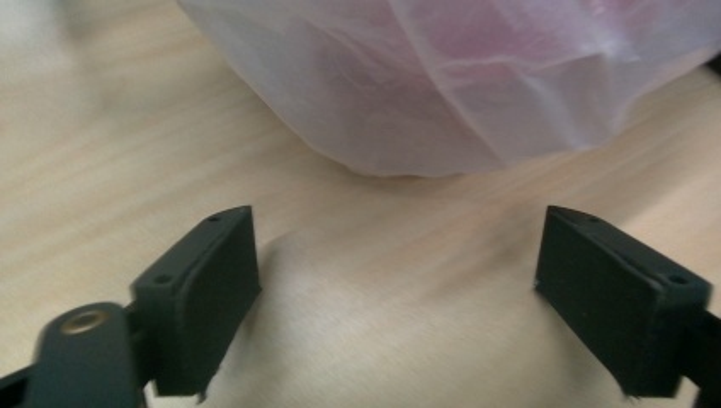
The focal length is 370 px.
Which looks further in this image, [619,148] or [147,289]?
[619,148]

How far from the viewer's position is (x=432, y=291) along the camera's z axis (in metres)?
0.112

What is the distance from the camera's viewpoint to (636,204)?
4.90 inches

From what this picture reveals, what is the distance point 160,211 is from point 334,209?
0.055 metres

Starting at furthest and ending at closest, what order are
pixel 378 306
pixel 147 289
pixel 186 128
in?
pixel 186 128
pixel 378 306
pixel 147 289

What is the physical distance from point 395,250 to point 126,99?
0.113m

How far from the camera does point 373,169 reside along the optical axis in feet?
0.403

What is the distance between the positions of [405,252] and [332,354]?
0.037m

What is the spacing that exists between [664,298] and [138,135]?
0.150 meters

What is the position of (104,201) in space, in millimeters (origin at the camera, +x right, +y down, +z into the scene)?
(-82, -1, 117)

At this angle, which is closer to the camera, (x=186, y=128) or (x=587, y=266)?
(x=587, y=266)

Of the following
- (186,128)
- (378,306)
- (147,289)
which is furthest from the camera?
(186,128)

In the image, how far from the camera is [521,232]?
4.63 inches

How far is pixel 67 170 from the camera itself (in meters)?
0.121

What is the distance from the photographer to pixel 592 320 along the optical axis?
0.077 metres

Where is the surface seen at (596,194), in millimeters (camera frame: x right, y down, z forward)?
(80, -3, 124)

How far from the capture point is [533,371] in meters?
0.103

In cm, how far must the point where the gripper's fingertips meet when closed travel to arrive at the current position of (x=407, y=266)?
1.3

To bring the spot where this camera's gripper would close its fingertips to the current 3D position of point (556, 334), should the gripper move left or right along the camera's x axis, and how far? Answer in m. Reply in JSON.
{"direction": "right", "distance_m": 0.048}

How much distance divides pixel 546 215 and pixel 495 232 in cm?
2.7

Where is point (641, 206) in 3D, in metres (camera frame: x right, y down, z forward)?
(0.095, 0.001, 0.124)

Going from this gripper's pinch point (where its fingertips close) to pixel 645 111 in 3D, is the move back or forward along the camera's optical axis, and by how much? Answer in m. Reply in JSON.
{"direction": "forward", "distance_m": 0.028}

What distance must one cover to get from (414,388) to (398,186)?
2.45 inches

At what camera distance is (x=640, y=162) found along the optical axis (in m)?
0.128

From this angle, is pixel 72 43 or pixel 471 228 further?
pixel 72 43

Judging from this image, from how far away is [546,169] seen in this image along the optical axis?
129 mm

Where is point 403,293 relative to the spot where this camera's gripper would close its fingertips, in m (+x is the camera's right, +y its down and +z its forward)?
(0.003, 0.019, -0.002)
